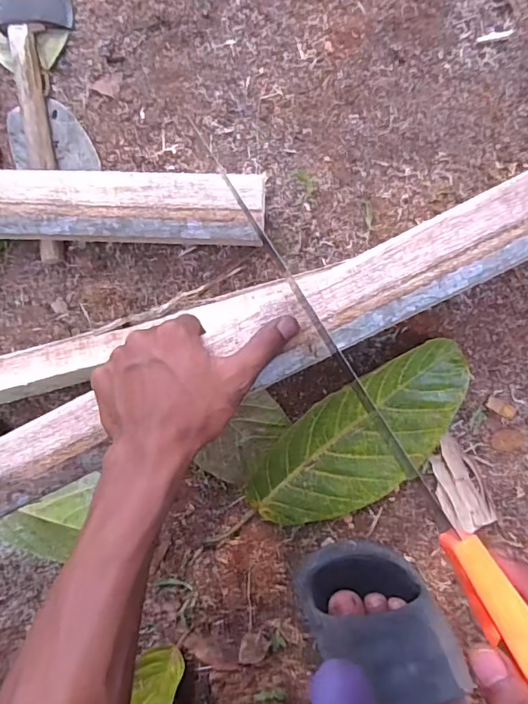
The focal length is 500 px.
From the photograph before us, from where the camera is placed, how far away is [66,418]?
1.271 ft

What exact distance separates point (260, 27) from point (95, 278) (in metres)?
0.288

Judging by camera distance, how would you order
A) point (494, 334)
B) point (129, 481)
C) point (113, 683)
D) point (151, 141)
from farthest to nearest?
point (151, 141) > point (494, 334) > point (129, 481) > point (113, 683)

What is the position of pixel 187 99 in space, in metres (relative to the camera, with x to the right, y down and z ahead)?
(-0.074, -0.244, 0.485)

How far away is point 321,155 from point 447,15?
0.167 meters

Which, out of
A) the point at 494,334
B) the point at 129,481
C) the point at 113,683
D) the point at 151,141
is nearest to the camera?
the point at 113,683

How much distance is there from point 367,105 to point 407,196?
0.093m

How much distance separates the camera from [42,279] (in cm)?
50.6

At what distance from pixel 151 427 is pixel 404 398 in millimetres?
237

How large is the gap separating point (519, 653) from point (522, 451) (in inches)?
9.94

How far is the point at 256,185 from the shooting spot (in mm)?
440

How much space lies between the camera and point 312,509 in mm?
472

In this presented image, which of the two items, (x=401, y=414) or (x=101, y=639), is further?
(x=401, y=414)

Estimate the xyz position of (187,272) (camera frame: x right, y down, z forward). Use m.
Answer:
(-0.074, -0.078, 0.489)

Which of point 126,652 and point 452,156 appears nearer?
point 126,652

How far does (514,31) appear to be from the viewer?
44.8cm

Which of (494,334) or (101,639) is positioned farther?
(494,334)

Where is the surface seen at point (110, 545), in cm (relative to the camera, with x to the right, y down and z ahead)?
(-9.2, 11.6, 30.0)

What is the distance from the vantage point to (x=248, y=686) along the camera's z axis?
48.3 centimetres

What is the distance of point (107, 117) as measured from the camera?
0.493 m

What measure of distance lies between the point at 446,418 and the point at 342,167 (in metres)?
0.248

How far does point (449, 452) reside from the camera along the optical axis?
0.458 metres

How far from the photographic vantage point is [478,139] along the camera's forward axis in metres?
0.447
